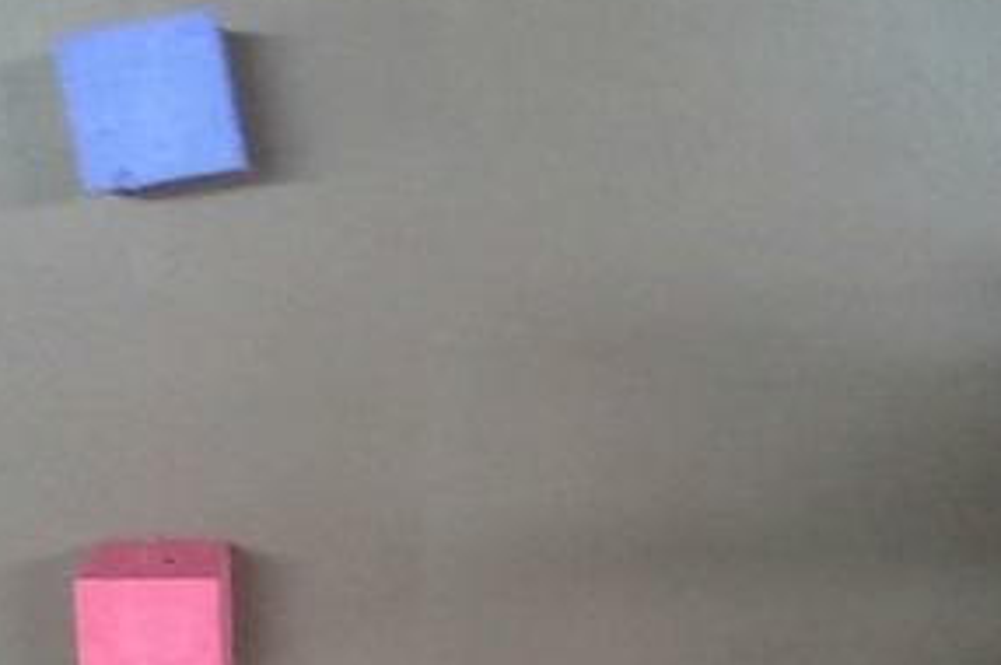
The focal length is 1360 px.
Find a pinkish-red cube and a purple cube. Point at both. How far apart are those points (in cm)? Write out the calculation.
Pinkish-red cube: pixel (148, 596), depth ≈ 56.7 cm
Purple cube: pixel (148, 96), depth ≈ 51.9 cm
Offset across the image ≈ 19.4 cm
Depth offset = 56.7 - 51.9 = 4.8 cm
Distance = √(offset across the image² + depth offset²) = √(19.4² + 4.8²) = 20.0 cm
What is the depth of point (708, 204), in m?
0.592
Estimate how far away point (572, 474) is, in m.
0.619
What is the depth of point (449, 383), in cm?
60.7
